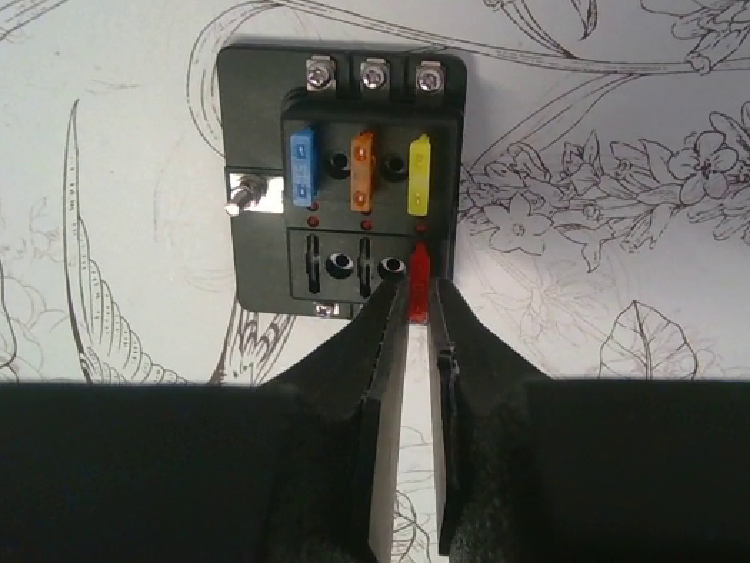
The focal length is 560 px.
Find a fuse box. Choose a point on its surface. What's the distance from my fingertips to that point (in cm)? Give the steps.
Where the fingertips would meet: at (404, 291), depth: about 14.9 cm
Fuse box: at (343, 140), depth: about 15.1 cm
Ahead = object depth - fingertip depth = 15.1 - 14.9 = 0.2 cm
Right of the fingertips: about -1.6 cm
Down from the fingertips: about -4.0 cm
Total distance = sqrt(ahead^2 + right^2 + down^2) = sqrt(0.2^2 + (-1.6)^2 + (-4.0)^2) = 4.3 cm
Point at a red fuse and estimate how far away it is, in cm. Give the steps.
Location: (419, 263)
Edge pixels: (420, 243), (420, 323)
Span in the image = 323 - 243 = 80 px
Physical span: about 2.4 cm
Distance = focal length * physical span / span in the image = 560 * 2.4 / 80 = 16.8 cm
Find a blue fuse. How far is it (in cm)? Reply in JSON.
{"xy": [302, 140], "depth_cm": 14.3}
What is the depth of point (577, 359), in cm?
19.2
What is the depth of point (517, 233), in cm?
17.6
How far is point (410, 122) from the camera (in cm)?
14.7
